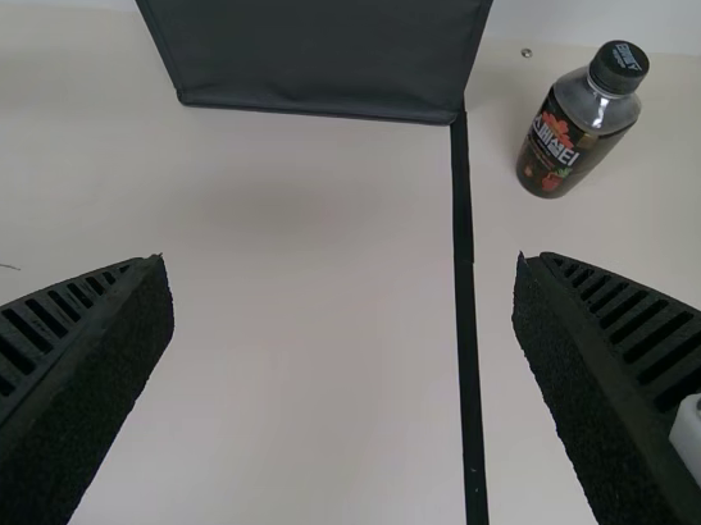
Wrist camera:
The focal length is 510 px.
the bottle located at 590,108 overall length: 16.4 centimetres
